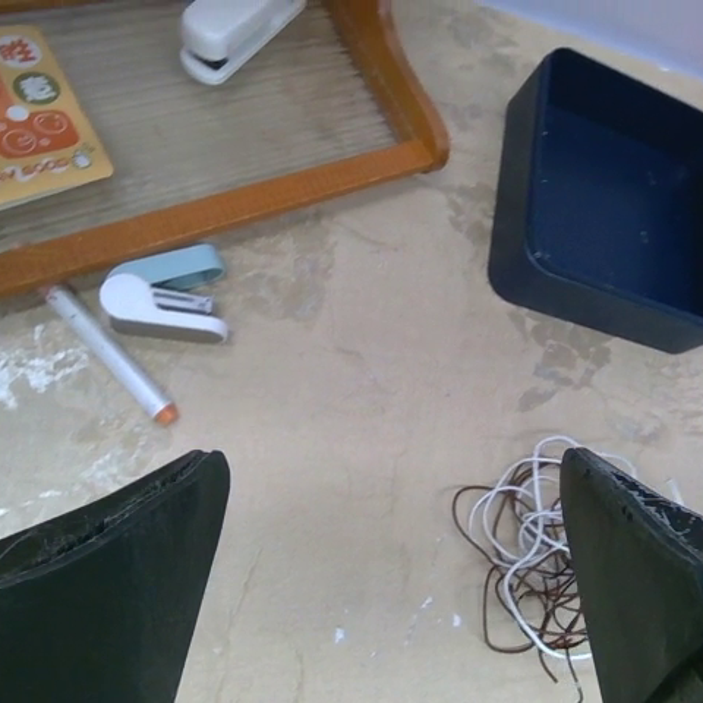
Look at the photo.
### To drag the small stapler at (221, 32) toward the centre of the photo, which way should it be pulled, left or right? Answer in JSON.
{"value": "right"}

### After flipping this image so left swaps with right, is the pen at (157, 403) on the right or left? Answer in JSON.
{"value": "right"}

